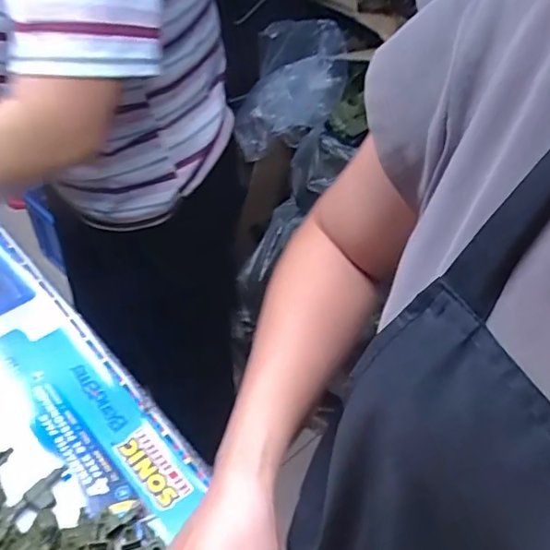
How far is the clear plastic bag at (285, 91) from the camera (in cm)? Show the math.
Opposite edges: (296, 21), (253, 162)
Physical span ≈ 34.4 cm
Span in the image = √((296 − 253)² + (162 − 21)²) = 147 px
Focal length ≈ 560 px
Depth = focal length × physical span ÷ span in the image = 560 × 34.4 ÷ 147 = 131.0 cm
